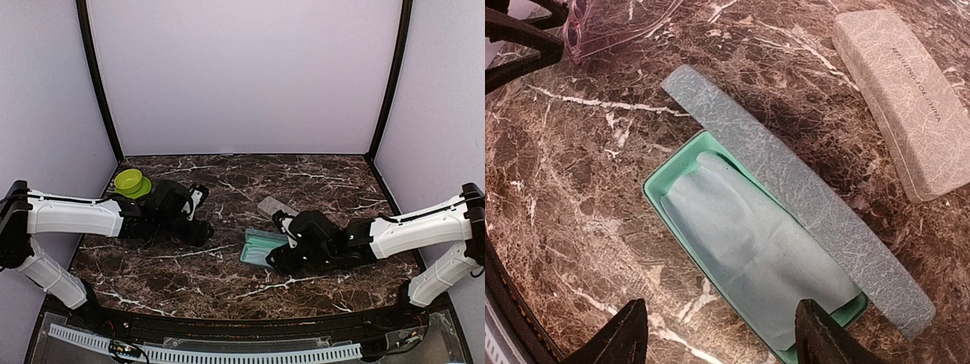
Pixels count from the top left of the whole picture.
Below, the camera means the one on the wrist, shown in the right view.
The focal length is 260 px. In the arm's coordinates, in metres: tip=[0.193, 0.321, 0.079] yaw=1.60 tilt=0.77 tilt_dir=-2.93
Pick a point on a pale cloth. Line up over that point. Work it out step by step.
Pale cloth: pixel (750, 242)
Where the gripper would land: (738, 296)
Error right in the image ≈ 0.007 m
Error up in the image ≈ 0.034 m
Image right, in the arm's axes = (cos(yaw), sin(yaw)) = (cos(1.60), sin(1.60)) = (-0.029, 1.000)
Image up, in the arm's axes = (-sin(yaw), cos(yaw)) = (-1.000, -0.029)
Move = error right × image right + error up × image up = 0.007 × (-0.029, 1.000) + 0.034 × (-1.000, -0.029) = (-0.034, 0.006) m
New position = tip + move = (0.193, 0.321) + (-0.034, 0.006) = (0.159, 0.327) m
Distance to move = √((-0.034)² + 0.006²) = 0.035 m
Already lined up (within 0.02 m)? 0.035 ≥ 0.02, so no
